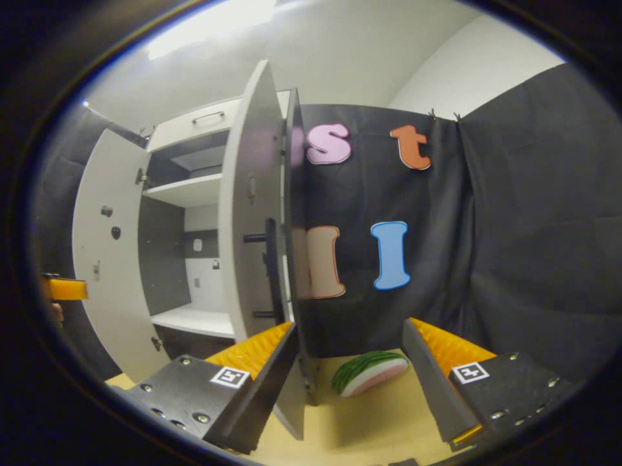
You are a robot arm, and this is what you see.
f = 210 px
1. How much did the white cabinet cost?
Can't tell from the photo.
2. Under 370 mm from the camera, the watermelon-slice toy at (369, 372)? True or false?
False
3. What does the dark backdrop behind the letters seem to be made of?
It seems to be made of black fabric.
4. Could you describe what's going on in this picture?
A wide fisheye view shows a white cabinet with its doors standing open next to a dark curtain decorated with colorful letter shapes. A green, white and pink object lies on the pale yellow surface below, and two dark gripper fingers with orange pads reach in from the bottom.
